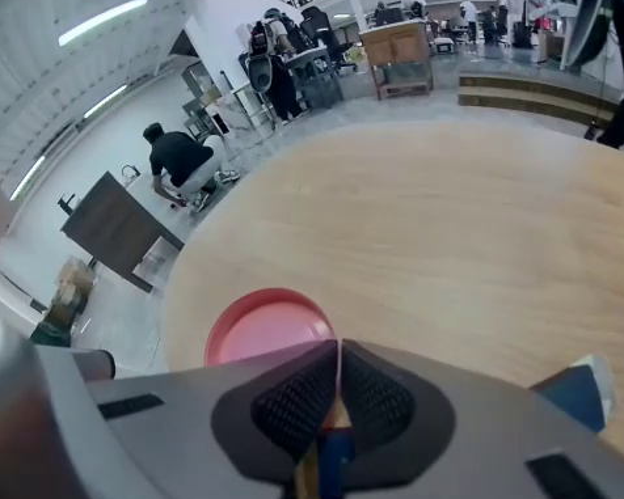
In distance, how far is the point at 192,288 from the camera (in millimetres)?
258

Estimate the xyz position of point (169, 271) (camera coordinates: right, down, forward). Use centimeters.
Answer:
(-102.2, 16.1, 129.1)

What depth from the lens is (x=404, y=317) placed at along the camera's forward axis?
0.126 meters

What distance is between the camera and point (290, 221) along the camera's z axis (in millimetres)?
248

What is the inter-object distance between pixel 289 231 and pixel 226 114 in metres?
4.048

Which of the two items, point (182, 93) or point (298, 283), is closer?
point (298, 283)

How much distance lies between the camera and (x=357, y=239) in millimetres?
186

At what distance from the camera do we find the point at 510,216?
12.3cm

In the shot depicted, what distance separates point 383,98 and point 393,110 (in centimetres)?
53.2

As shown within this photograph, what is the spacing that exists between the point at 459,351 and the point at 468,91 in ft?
6.990

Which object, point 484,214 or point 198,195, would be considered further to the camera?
point 198,195

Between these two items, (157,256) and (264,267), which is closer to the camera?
(264,267)

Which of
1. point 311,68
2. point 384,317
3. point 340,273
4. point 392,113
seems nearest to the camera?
point 384,317

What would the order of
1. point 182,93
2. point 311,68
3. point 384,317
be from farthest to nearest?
point 182,93 > point 311,68 > point 384,317

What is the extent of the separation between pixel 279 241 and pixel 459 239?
187 millimetres

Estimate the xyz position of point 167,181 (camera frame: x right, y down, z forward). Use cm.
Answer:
(-120.1, -54.3, 142.3)

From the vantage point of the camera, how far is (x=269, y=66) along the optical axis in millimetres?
1823

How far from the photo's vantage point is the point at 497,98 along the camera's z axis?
917 millimetres

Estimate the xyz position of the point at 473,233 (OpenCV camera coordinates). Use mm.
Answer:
(136, -13, 134)

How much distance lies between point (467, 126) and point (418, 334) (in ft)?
1.042

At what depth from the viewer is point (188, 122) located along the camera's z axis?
3.816 m

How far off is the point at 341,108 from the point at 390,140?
2398 mm

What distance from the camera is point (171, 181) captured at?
1.370 m
